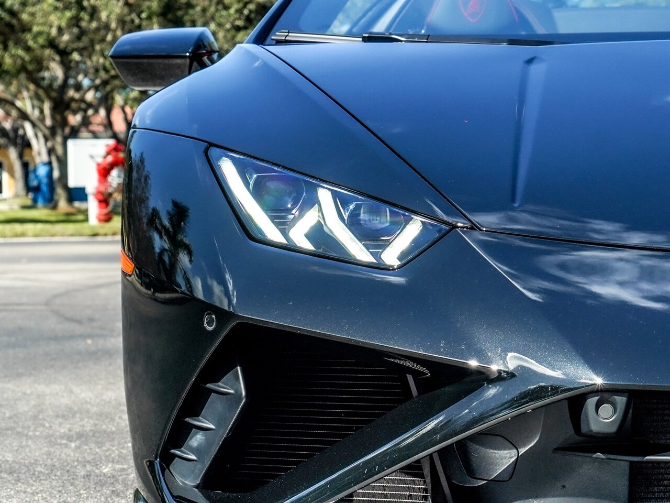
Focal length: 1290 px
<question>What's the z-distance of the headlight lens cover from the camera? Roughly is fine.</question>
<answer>2.4m</answer>
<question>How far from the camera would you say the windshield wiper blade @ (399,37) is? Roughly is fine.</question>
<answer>3.0m</answer>
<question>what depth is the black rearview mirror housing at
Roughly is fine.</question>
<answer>3.3m</answer>
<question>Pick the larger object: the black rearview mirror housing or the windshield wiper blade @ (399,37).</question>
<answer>The windshield wiper blade</answer>
